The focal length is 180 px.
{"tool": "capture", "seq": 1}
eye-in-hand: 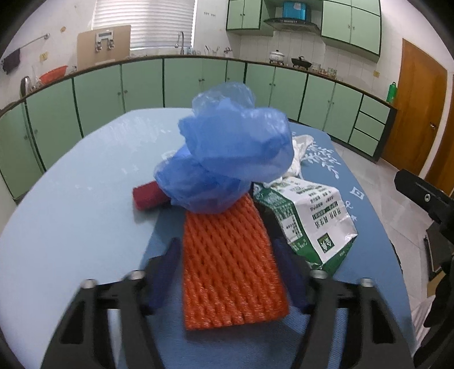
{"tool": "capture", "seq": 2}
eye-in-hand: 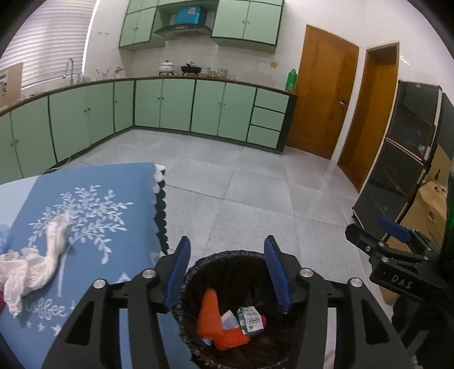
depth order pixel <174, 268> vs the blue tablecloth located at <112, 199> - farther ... The blue tablecloth located at <112, 199>.
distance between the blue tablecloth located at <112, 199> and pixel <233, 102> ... 1893 mm.
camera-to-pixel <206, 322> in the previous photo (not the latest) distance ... 73 mm.
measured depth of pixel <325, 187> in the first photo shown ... 141 mm.
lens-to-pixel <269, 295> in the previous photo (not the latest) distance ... 82 mm.
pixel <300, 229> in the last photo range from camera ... 997 mm.
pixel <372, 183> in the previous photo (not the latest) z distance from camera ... 1211 mm.
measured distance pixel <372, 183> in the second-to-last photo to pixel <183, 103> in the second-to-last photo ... 2077 mm.
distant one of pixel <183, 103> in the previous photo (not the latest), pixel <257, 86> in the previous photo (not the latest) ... Pixel <257, 86> in the previous photo (not the latest).
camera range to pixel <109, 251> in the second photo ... 167 mm.
